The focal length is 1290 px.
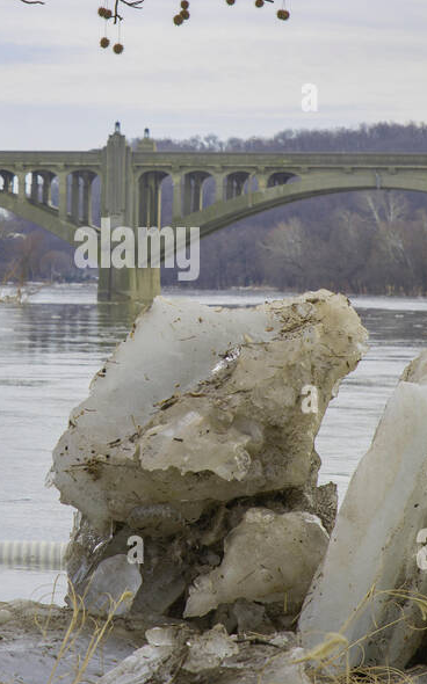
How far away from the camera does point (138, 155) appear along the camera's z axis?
63.5 metres

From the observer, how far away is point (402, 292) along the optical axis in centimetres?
7296

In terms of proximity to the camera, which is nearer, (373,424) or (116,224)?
(373,424)

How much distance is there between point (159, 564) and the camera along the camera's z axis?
17.0ft

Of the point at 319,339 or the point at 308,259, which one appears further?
the point at 308,259

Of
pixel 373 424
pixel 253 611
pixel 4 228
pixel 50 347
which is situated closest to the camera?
pixel 253 611

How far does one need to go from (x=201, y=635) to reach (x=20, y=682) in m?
1.13

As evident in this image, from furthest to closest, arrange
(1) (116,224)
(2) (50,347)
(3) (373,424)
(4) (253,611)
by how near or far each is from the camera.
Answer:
(1) (116,224), (2) (50,347), (3) (373,424), (4) (253,611)

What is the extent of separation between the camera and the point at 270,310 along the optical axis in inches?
211

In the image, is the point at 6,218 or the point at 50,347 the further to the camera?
the point at 6,218

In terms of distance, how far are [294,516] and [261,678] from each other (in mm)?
1549

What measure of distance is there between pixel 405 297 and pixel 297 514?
65871mm

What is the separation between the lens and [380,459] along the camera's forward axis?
462cm

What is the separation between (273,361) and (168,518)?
77 centimetres

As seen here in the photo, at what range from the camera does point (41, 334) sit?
31.7 meters

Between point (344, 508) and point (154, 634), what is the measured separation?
4.08 ft

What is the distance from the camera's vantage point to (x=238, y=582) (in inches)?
186

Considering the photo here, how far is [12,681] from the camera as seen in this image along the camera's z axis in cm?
446

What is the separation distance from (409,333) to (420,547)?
28.5 meters

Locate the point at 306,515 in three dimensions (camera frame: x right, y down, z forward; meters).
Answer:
(0.35, 0.66, 4.94)

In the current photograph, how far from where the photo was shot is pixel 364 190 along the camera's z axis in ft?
195

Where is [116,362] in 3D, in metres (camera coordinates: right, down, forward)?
(-0.41, 0.08, 5.40)

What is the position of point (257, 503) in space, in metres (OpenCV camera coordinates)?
(0.17, 0.63, 5.04)
